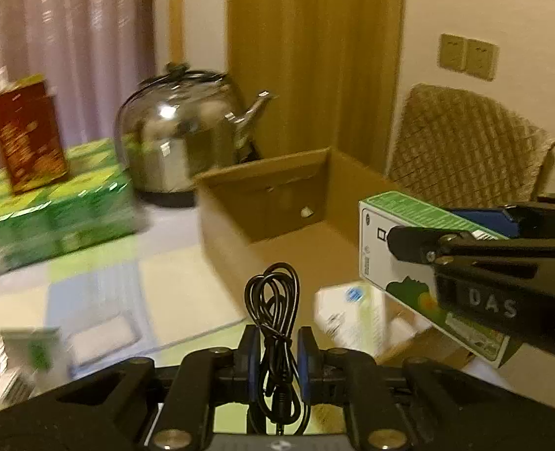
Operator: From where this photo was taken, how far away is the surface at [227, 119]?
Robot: 62.3 cm
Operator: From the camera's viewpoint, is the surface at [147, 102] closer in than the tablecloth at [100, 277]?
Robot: no
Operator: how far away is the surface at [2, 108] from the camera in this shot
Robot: 40.4 cm
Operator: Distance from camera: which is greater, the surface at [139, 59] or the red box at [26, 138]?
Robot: the surface at [139, 59]
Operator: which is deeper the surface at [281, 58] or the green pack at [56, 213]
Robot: the surface at [281, 58]
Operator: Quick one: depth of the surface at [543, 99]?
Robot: 58.8 cm
